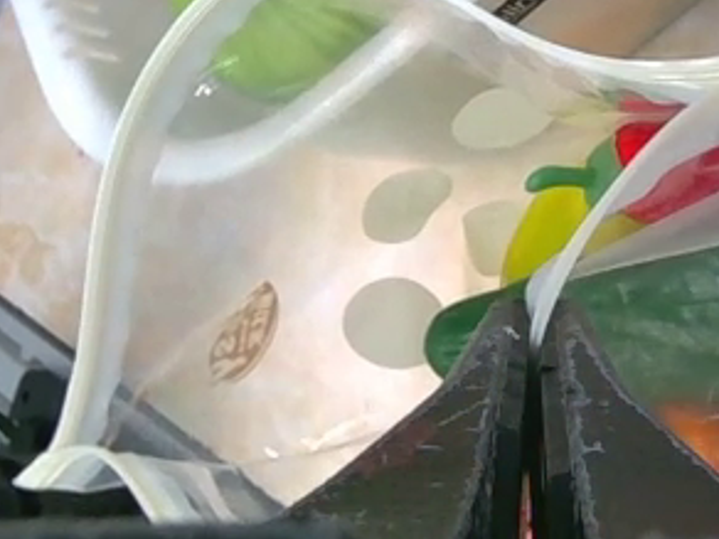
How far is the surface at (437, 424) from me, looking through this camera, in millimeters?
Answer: Estimated at 100 millimeters.
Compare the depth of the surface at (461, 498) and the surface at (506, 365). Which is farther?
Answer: It would be the surface at (506, 365).
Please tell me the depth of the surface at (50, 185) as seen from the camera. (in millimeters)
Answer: The depth is 637 millimeters.
